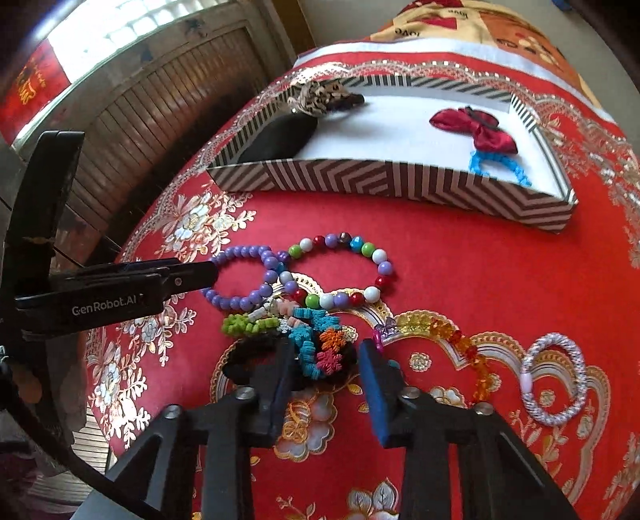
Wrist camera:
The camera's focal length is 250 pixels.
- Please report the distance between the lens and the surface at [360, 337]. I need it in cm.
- 14 cm
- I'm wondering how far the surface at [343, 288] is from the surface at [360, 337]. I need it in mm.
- 33 mm
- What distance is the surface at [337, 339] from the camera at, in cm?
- 12 cm
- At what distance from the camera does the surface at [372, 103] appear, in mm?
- 262 mm
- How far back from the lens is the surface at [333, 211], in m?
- 0.19 m
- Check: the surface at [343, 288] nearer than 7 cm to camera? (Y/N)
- N
